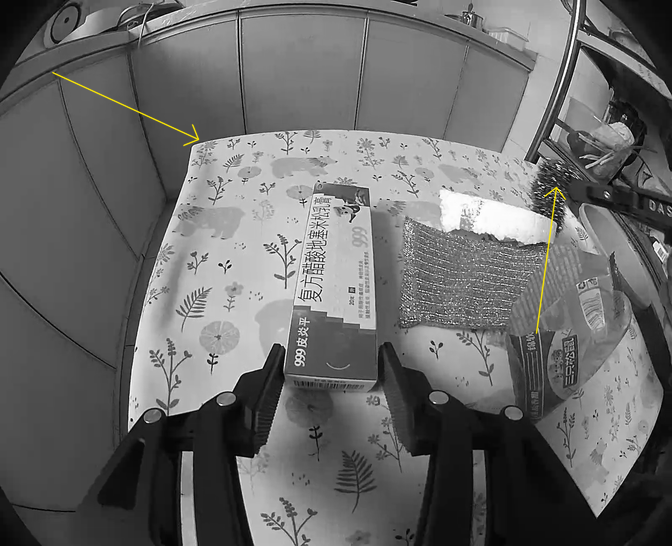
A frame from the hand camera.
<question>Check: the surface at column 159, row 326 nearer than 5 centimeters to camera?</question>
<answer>No</answer>
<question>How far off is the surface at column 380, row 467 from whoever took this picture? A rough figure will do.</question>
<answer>10 centimeters</answer>
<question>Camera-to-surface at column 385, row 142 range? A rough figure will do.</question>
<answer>27 centimeters</answer>
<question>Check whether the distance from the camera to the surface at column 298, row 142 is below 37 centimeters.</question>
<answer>Yes</answer>
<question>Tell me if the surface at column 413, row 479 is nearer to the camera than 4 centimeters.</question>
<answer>No</answer>
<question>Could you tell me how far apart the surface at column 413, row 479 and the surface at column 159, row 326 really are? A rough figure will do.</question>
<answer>16 centimeters</answer>
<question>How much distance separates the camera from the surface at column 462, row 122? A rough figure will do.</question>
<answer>83 centimeters</answer>
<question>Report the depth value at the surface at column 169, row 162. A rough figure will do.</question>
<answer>75 centimeters</answer>
